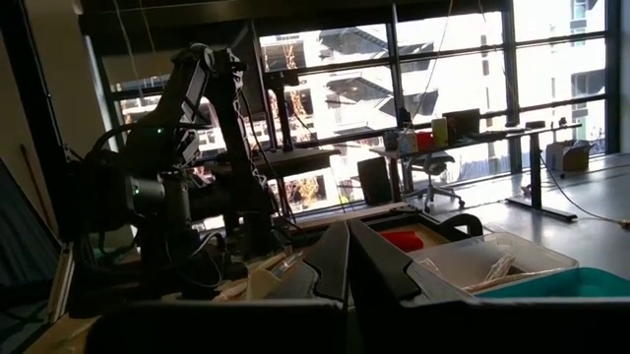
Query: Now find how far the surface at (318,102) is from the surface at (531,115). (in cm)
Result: 262.2 cm.
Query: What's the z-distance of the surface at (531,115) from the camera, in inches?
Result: 152.3 in.
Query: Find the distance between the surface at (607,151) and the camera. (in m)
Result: 4.197 m.
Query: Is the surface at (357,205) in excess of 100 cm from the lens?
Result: Yes.
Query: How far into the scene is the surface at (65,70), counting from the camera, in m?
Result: 2.941 m.
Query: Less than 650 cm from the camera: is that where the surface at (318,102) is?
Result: Yes.
